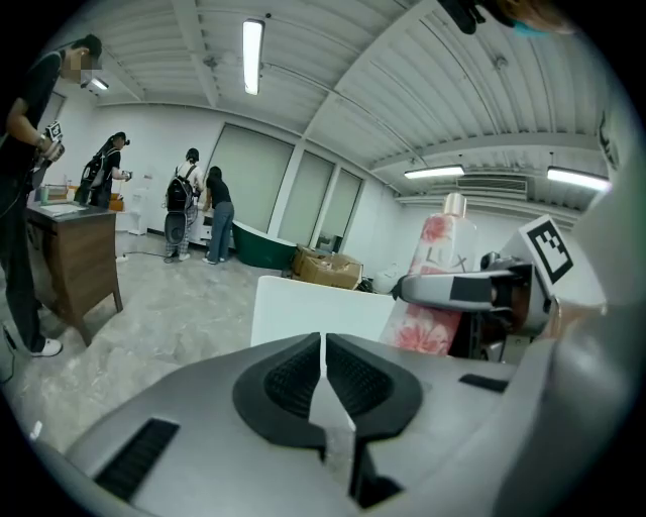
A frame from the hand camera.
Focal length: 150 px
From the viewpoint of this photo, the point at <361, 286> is 370.5 cm away.
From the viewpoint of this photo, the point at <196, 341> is 86.1 cm away.
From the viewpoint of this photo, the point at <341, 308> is 111.5 cm away.
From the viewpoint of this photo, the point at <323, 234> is 386.8 cm away.
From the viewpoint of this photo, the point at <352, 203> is 388.7 cm away.
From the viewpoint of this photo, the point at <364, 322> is 108.2 cm away.
